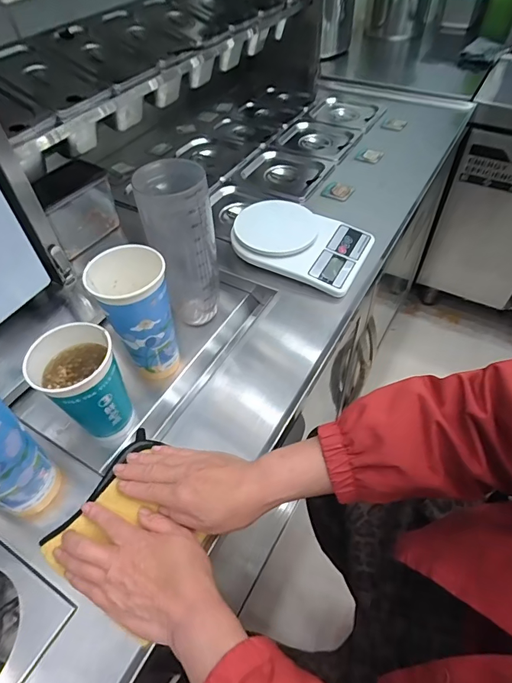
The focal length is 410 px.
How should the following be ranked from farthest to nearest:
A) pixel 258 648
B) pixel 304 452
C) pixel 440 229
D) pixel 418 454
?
1. pixel 440 229
2. pixel 304 452
3. pixel 418 454
4. pixel 258 648

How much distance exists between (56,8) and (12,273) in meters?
0.479

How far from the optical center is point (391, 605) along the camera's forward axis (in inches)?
17.35

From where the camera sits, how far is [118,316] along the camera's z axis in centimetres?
44.7

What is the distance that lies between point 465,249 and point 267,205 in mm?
807

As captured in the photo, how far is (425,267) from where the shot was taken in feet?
4.310

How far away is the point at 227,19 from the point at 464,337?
3.914 ft

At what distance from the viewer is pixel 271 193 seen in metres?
0.767

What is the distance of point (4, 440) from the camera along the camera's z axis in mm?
346

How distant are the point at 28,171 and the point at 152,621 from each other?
1.958 ft

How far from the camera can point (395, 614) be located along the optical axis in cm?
43.2

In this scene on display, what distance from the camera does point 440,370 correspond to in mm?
1347

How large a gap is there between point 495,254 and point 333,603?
3.424 feet

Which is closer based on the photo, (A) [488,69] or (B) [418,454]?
(B) [418,454]

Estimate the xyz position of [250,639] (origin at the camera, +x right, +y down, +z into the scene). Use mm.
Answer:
(-4, 218, 298)

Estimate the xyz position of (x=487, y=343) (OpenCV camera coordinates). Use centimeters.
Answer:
(80.4, 0.7, 141.1)

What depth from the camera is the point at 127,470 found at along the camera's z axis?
16.93 inches

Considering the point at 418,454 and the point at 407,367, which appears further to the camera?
the point at 407,367

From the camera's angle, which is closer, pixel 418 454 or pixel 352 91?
pixel 418 454

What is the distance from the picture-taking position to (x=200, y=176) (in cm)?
47.7

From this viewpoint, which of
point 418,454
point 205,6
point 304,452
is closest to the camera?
point 418,454

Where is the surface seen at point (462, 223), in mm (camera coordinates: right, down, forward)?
(591, -339, 1166)

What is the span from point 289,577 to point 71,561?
80.4 cm
